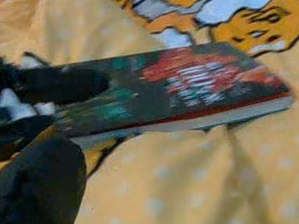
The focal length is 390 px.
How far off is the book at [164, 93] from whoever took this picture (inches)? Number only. 13.5
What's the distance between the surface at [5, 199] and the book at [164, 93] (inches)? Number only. 10.8
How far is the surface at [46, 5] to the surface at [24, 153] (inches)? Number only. 16.3
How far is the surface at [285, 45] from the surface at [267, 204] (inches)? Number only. 8.1
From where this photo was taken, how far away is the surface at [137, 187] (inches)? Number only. 10.0
